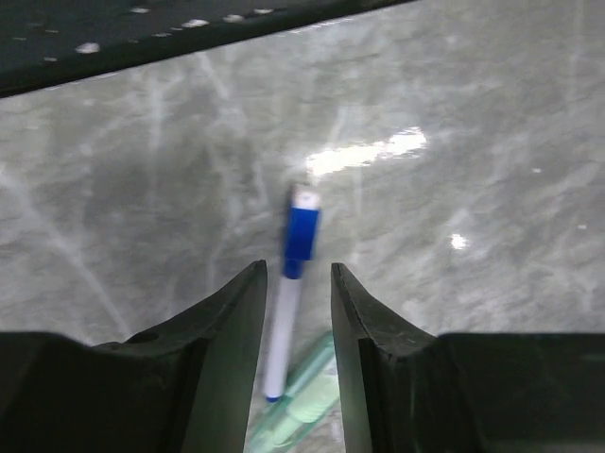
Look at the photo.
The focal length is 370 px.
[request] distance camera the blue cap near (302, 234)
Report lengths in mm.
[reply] 156 millimetres
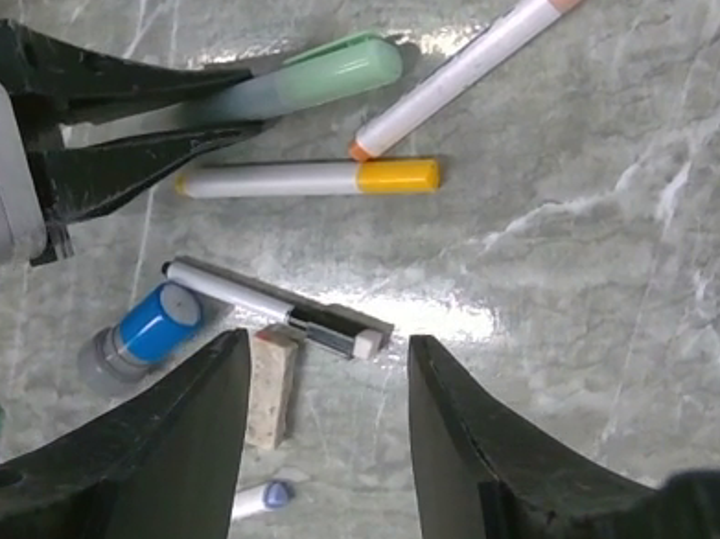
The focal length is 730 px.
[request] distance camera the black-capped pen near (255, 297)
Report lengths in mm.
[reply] 326 millimetres
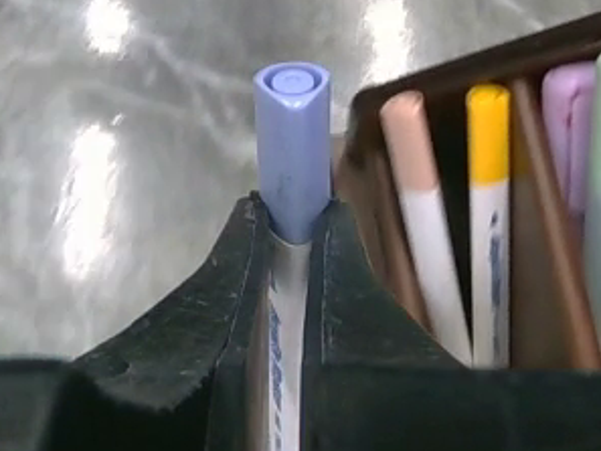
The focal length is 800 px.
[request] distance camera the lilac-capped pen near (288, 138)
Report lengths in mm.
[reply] 126 millimetres
